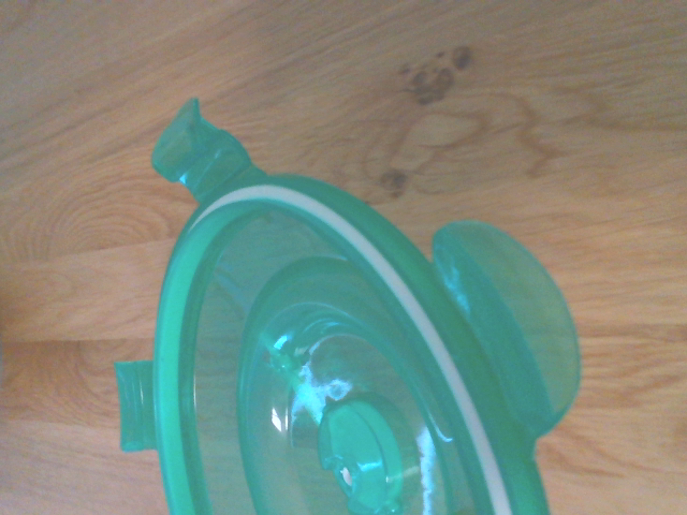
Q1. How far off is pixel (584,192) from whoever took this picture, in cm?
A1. I'd say 21.0 centimetres.

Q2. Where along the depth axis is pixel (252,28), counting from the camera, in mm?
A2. That's 290 millimetres.

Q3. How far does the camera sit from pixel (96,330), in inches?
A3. The camera is 14.9 inches from pixel (96,330).

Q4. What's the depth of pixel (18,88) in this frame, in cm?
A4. I'd say 40.9 centimetres.

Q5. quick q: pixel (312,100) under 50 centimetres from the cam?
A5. Yes.

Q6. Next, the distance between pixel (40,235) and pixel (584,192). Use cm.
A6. Roughly 33.1 centimetres.

